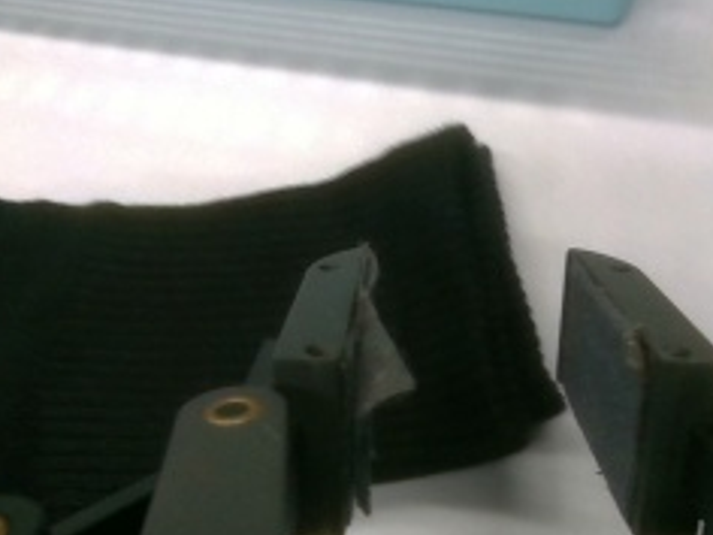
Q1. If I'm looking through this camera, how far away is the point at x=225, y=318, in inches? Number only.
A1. 5.9

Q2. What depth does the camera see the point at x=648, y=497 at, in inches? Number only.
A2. 2.9

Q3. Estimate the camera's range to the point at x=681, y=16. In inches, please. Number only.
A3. 7.1

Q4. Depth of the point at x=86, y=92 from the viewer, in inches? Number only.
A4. 8.4

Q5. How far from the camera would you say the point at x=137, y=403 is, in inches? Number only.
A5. 5.4

